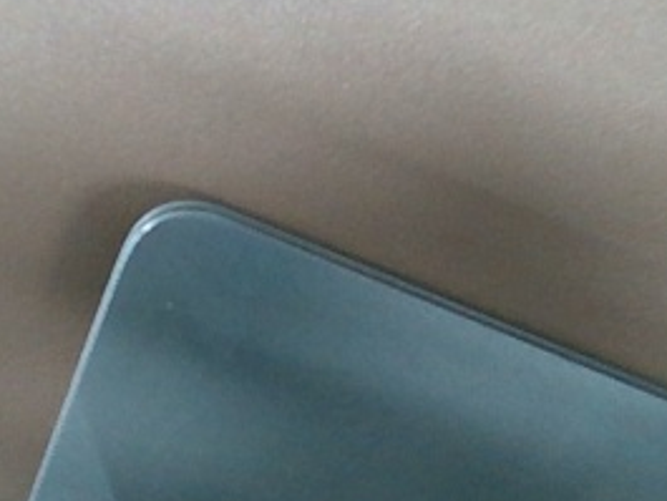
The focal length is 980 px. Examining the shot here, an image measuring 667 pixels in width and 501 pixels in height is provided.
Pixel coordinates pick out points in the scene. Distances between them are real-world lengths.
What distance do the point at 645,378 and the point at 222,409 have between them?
0.205 ft

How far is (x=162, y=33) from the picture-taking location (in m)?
0.129

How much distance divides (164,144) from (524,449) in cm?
6.8

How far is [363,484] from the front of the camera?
14.5cm

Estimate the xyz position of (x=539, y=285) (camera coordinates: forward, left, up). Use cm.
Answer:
(14.3, -2.9, -0.5)

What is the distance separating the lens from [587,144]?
138 millimetres

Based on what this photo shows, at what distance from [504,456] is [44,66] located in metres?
0.085

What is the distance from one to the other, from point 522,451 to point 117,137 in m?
0.074

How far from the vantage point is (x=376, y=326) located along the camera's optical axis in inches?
5.47

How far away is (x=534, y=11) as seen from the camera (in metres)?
0.132

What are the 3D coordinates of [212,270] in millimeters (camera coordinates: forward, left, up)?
(134, 17, -3)

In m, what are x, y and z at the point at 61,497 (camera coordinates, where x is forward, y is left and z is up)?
(0.141, 0.041, -0.037)

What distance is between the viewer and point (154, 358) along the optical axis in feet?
0.448

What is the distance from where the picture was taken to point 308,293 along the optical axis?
0.137m

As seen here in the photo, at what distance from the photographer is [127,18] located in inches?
5.03

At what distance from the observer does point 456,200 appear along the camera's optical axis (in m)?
0.138

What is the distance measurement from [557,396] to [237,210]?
0.176ft

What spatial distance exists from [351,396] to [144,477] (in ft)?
0.109
